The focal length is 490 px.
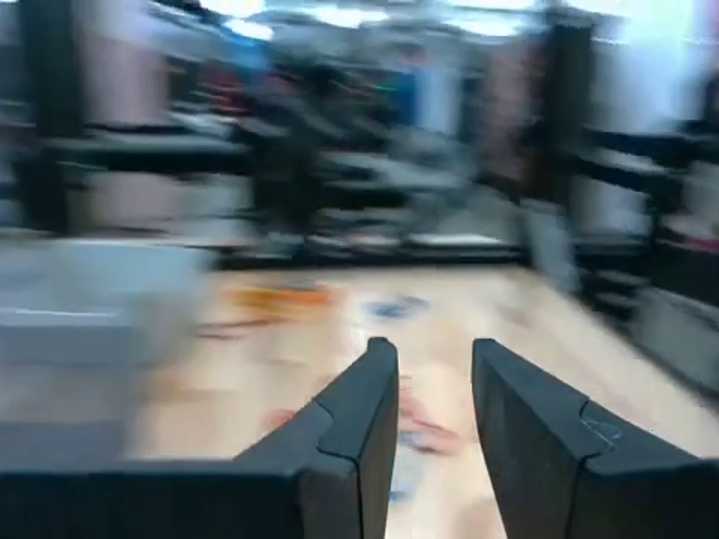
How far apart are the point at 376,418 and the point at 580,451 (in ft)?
0.090

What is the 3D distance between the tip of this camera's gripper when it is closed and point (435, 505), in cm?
23.0

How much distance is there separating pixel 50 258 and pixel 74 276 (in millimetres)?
31

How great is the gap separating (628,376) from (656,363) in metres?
0.048

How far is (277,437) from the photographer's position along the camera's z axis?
2.53 inches

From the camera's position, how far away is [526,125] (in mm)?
737

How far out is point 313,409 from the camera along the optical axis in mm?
72

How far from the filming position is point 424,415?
0.381m

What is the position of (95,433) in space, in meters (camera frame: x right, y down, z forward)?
(-0.192, 0.119, 0.363)

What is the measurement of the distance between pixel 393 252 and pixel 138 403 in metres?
0.434

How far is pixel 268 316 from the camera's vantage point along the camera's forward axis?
549mm

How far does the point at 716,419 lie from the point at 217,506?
18.10 inches

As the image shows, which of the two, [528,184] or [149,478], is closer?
[149,478]

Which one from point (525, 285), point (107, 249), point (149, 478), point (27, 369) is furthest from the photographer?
point (525, 285)

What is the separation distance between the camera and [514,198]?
30.11 inches

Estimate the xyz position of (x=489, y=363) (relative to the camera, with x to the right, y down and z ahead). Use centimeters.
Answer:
(2.4, 1.8, 9.0)

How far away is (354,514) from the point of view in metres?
0.056

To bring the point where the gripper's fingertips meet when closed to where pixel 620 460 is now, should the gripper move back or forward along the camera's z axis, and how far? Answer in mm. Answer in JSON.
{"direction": "back", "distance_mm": 54}

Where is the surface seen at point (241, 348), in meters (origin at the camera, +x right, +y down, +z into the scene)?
(-0.114, 0.077, 0.483)

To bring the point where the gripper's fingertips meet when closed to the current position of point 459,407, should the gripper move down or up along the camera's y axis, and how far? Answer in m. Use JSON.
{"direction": "down", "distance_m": 0.093}

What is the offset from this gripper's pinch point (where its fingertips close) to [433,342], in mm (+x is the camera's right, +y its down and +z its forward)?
(59, 54, 385)

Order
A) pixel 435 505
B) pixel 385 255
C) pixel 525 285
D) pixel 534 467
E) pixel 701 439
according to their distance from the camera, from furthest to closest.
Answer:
pixel 385 255 → pixel 525 285 → pixel 701 439 → pixel 435 505 → pixel 534 467

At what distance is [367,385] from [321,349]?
0.405 metres

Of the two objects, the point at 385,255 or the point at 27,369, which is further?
the point at 385,255

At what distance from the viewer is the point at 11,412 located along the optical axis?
0.385m

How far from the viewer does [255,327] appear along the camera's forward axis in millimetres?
525
